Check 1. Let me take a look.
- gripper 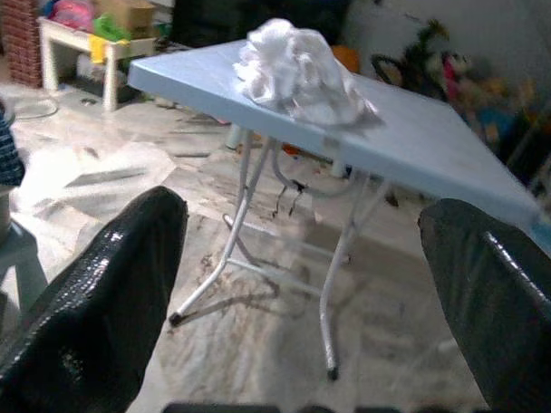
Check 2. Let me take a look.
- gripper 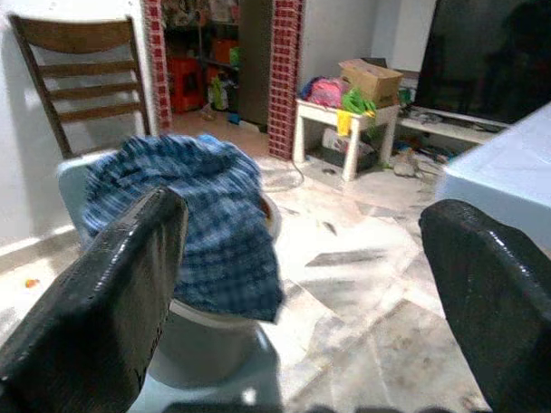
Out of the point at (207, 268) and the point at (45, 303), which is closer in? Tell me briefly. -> It looks like the point at (45, 303) is nearer.
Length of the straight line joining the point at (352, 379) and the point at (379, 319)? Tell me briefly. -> Roughly 0.259 m.
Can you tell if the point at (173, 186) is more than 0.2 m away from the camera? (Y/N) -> Y
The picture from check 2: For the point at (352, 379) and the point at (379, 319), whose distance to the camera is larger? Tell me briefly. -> Farther: the point at (379, 319)
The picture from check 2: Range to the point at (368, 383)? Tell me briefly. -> 0.998 m.
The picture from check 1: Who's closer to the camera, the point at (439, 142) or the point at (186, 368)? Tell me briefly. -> It's the point at (439, 142).
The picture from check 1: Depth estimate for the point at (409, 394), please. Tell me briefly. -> Its depth is about 1.086 m.
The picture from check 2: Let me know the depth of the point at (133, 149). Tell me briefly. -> I'd say 0.510 m.
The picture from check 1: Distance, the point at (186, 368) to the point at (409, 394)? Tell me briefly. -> Best guess: 0.647 m.
